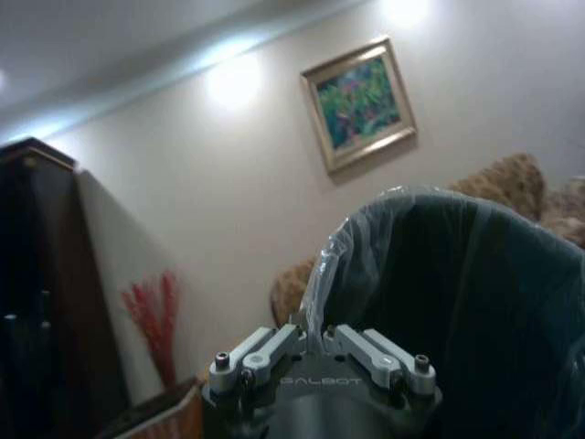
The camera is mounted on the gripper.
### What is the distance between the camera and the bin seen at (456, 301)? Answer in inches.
Approx. 11.9 inches.

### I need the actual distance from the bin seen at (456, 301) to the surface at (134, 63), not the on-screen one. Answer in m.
Approx. 2.670 metres.

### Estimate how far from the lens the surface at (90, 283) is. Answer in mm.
Approx. 2014 millimetres.

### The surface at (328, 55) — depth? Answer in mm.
Approx. 2464 millimetres.

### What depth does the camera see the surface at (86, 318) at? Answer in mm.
Approx. 1897 millimetres.

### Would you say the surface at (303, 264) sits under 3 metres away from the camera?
Yes.

